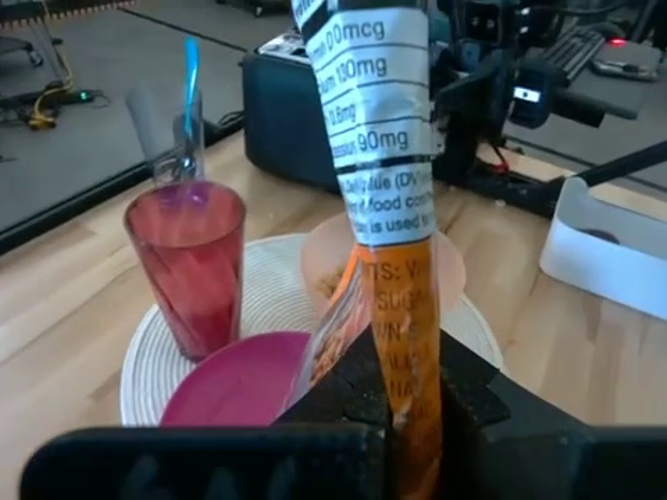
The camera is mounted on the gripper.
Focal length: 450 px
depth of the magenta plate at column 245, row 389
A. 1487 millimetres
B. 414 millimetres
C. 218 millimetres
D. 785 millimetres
B
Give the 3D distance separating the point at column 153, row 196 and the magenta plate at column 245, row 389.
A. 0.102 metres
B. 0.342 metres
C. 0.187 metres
C
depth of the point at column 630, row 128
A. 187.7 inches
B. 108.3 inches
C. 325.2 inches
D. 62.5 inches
B
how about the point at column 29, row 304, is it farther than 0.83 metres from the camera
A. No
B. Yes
A
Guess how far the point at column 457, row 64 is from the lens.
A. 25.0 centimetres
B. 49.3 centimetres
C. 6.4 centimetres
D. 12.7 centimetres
B
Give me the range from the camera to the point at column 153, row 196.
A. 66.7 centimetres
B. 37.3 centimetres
B
